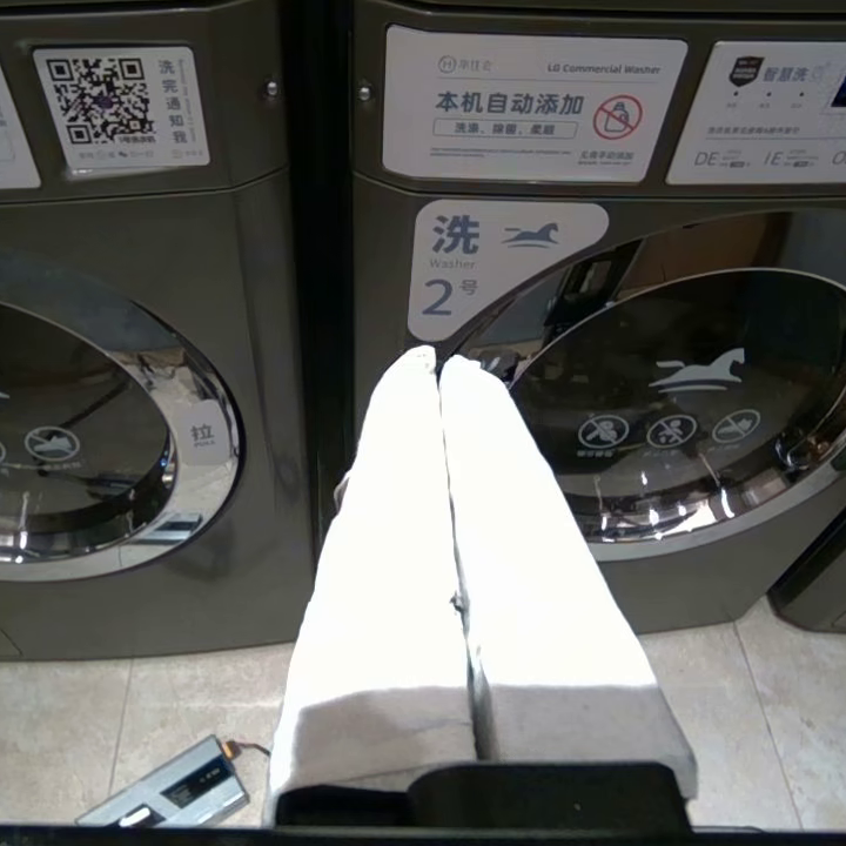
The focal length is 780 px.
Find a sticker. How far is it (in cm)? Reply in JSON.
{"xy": [510, 107], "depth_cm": 51.8}
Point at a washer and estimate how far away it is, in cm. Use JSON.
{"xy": [729, 219], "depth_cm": 60.6}
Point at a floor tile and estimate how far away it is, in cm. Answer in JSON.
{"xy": [698, 659], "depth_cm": 125.6}
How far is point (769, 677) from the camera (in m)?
1.238
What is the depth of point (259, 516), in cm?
94.0
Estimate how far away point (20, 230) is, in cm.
57.8
